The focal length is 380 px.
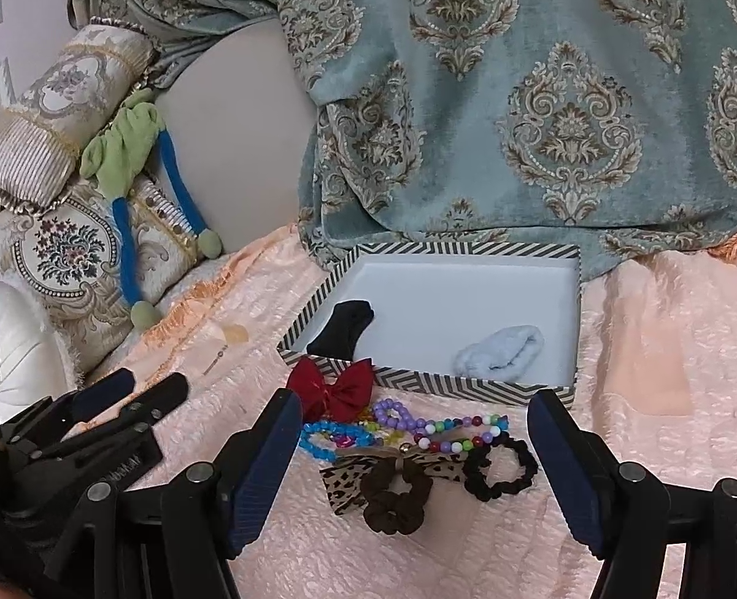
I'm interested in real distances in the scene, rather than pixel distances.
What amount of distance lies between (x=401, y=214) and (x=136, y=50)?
3.073 feet

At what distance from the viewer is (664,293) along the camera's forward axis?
0.355m

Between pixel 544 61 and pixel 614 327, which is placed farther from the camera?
pixel 544 61

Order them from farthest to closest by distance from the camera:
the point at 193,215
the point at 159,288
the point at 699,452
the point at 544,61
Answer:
the point at 193,215
the point at 159,288
the point at 544,61
the point at 699,452

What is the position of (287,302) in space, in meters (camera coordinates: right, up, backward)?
(-0.128, -0.005, -0.590)

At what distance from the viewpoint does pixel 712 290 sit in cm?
31.4

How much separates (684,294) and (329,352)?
1.389 feet

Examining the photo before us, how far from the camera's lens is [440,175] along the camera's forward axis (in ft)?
1.847

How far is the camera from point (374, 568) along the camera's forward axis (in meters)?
0.237

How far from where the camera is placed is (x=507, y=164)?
0.500 meters

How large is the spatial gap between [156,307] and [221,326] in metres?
0.309

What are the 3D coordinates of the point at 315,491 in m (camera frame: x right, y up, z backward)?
(-0.052, -0.173, -0.310)

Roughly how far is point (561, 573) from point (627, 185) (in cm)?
48.3

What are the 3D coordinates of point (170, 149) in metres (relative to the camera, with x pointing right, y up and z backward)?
(-0.532, 0.390, -0.848)

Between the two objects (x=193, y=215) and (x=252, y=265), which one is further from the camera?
(x=193, y=215)

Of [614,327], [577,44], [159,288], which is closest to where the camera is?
[614,327]

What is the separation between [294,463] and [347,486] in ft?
0.215

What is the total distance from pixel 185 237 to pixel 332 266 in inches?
19.60

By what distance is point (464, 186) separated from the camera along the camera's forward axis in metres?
0.549

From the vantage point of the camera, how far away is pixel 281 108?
0.670 metres

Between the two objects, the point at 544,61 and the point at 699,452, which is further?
the point at 544,61

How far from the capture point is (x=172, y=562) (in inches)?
2.01

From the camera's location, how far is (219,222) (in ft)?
2.984
